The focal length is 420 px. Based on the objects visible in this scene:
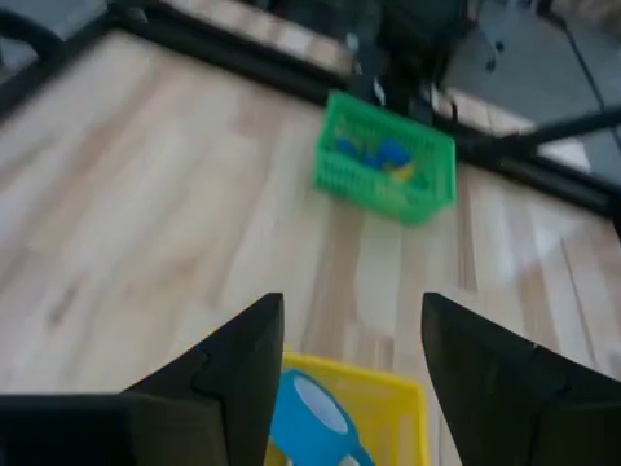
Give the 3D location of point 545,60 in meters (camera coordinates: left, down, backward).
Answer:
(-1.903, -1.399, -3.346)

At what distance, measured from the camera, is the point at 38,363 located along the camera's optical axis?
0.276 meters

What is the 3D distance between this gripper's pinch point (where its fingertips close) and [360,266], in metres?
0.298

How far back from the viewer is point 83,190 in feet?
1.206

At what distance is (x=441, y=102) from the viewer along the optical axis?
1.745 feet

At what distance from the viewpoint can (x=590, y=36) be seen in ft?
13.500

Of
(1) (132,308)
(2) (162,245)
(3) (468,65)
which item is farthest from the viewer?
(3) (468,65)

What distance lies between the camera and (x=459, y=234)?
18.72 inches

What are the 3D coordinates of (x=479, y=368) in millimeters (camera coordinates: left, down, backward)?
(-31, 25, -75)

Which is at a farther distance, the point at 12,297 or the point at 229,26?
the point at 229,26

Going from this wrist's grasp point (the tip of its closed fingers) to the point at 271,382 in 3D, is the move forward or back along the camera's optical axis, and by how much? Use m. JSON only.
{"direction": "back", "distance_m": 0.021}

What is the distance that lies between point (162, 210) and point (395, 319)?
9.14 inches

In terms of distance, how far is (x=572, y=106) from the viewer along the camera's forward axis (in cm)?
294.1

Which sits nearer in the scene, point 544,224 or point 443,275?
point 443,275

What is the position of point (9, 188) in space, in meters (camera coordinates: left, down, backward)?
(0.250, -0.037, -0.349)

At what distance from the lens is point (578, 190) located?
0.579 metres

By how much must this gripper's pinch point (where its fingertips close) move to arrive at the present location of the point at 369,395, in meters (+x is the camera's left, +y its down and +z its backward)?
(-0.029, 0.093, -0.181)

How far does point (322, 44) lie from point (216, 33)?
0.174 meters

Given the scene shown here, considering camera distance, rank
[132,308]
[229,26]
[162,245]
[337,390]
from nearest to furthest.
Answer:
[337,390] → [132,308] → [162,245] → [229,26]

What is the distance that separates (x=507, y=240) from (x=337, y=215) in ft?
0.709

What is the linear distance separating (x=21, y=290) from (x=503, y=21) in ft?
13.997

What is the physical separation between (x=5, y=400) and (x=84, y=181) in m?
0.386

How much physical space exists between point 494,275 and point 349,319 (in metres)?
0.189

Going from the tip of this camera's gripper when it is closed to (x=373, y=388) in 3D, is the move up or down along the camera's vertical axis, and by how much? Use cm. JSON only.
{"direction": "down", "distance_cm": 8.7}

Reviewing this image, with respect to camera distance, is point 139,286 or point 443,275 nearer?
point 139,286

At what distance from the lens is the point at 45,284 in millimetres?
310

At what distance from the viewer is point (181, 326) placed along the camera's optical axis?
319 millimetres
